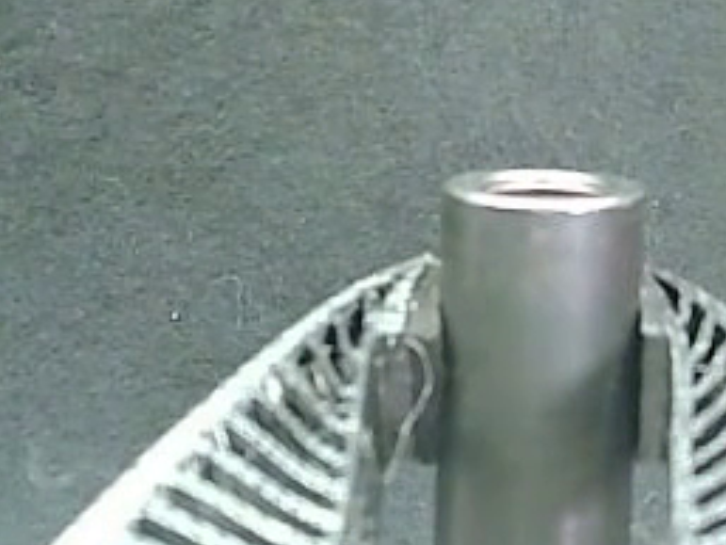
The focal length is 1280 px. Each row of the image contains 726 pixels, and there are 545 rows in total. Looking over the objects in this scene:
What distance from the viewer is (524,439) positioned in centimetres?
12.2

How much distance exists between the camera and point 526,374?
0.121 meters

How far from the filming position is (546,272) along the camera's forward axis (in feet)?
0.388

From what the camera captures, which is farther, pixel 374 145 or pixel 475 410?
pixel 374 145

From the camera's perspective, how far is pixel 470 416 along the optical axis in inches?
4.90

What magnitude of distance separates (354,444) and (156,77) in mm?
207

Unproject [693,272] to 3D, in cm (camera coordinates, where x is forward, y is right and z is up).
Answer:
(28.9, 7.5, -0.1)

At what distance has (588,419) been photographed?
0.122 m

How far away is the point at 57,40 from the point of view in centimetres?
30.5

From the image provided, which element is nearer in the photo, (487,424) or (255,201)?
(487,424)

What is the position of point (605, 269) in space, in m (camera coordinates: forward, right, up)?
(0.120, 0.023, 0.000)

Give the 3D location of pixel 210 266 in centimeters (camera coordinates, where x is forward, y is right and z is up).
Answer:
(29.2, -3.3, 0.2)

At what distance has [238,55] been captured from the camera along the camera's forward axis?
303 mm

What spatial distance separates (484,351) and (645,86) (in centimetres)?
19.3

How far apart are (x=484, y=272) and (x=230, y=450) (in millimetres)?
29

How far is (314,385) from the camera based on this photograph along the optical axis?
4.56 inches

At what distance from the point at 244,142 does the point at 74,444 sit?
0.072 m

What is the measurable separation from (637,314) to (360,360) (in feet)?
0.090

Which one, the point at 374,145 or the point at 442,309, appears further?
the point at 374,145

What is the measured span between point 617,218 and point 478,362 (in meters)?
0.019

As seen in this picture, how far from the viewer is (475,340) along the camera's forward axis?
4.82 inches
